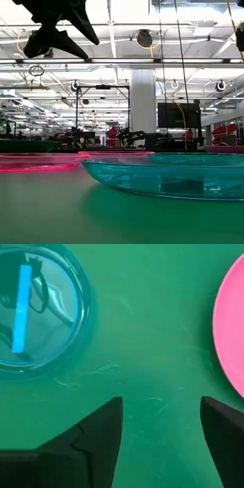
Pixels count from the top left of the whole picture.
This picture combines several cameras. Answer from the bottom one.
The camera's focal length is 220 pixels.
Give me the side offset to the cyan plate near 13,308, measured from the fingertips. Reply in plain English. I'd say 14.5 cm left.
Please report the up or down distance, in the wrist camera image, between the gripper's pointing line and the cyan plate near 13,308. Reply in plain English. Jog 3.3 cm up.
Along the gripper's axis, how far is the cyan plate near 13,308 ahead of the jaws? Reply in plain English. About 14.3 cm along the axis.
